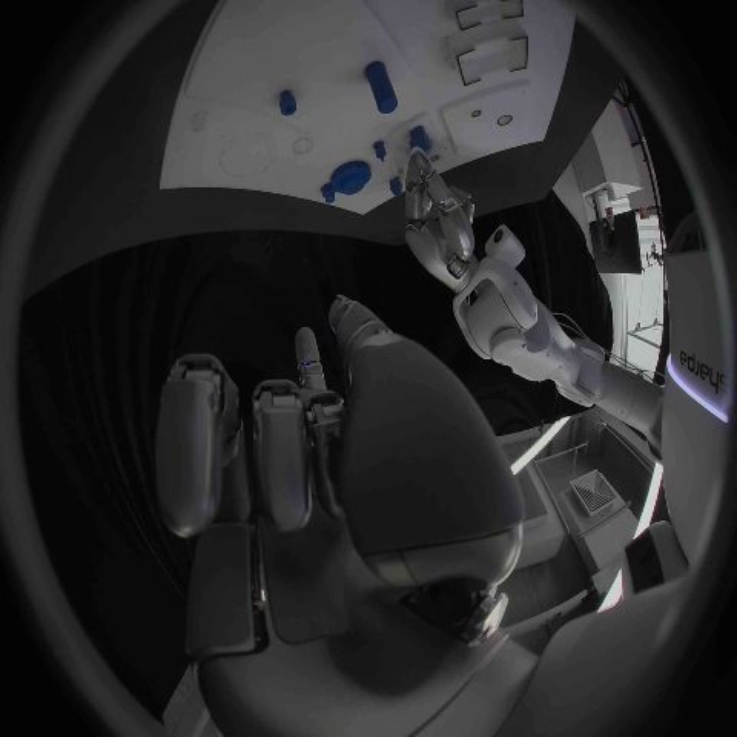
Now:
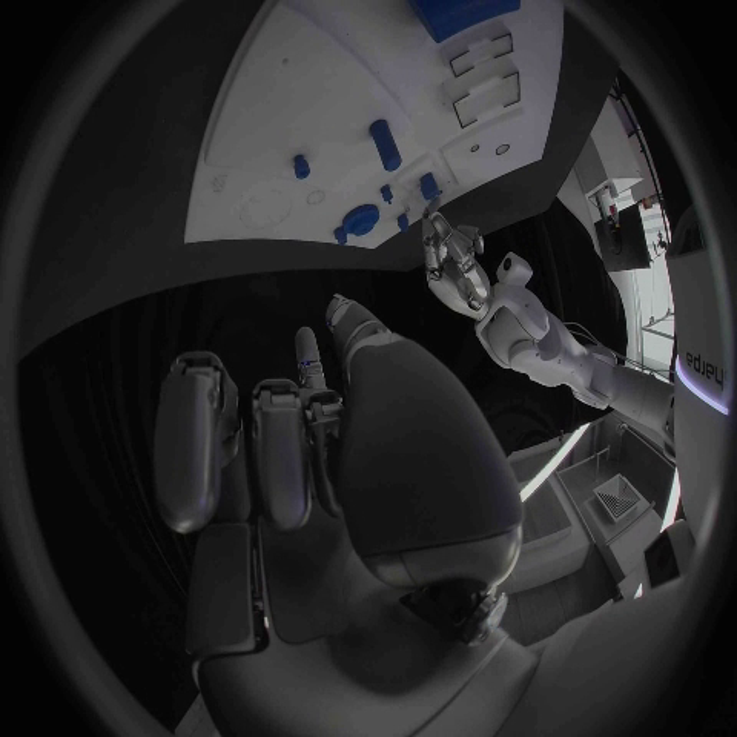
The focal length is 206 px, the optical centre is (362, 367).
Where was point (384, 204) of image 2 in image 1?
[376, 162]
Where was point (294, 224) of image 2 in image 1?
[278, 176]
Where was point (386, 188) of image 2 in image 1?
[379, 144]
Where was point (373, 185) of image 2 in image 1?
[366, 138]
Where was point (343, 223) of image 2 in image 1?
[331, 179]
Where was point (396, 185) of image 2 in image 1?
[391, 141]
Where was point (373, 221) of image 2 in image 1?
[364, 181]
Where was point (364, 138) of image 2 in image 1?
[359, 81]
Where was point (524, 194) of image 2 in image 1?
[522, 176]
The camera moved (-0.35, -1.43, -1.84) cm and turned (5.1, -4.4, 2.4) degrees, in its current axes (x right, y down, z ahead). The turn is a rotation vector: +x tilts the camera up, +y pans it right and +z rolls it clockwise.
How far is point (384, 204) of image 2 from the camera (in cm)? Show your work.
Same point in image 1: (376, 162)
Lens distortion: too large to triangulate
Depth by eye ≈ 28.7 cm
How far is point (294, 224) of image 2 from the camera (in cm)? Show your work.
Same point in image 1: (278, 176)
Lens distortion: too large to triangulate
Depth by eye ≈ 24.9 cm
